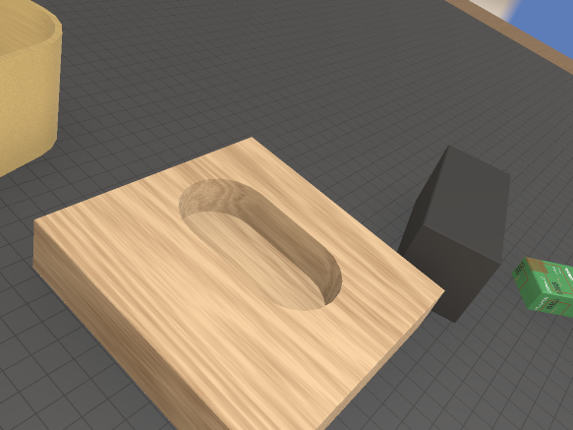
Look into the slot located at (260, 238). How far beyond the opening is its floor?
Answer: 1 inch
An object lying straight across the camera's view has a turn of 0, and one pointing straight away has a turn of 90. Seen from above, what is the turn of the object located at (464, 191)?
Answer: 67°
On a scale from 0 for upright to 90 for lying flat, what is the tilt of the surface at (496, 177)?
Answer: 90°
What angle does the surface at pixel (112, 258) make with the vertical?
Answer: 90°
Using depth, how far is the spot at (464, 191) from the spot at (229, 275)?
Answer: 6 inches
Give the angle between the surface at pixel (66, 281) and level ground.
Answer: 90°
